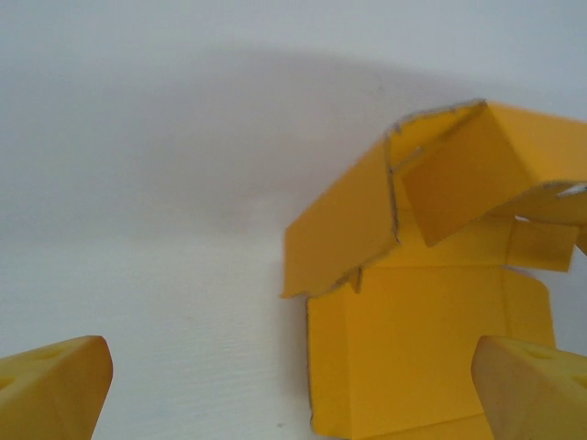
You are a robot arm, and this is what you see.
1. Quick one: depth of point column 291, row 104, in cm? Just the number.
25.0
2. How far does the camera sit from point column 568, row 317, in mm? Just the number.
287
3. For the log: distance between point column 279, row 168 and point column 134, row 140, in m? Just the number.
0.091
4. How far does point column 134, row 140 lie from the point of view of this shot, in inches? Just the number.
8.5
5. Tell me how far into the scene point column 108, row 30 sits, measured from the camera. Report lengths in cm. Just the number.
22.3
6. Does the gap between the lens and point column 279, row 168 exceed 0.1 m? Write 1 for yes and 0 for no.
1
